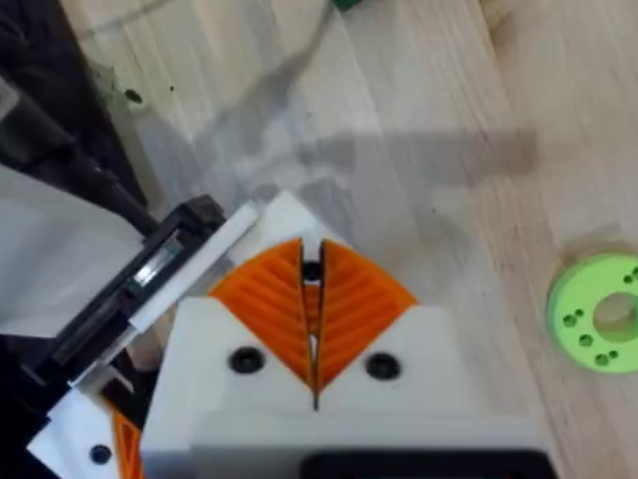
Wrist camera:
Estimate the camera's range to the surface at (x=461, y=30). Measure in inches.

14.1 in

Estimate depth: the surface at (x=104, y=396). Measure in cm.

23.4 cm

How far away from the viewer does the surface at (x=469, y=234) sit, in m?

0.382 m

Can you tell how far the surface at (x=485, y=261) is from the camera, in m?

0.385 m

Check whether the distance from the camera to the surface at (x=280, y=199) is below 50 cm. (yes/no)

yes

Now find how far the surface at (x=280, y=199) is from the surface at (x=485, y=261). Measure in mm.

227 mm

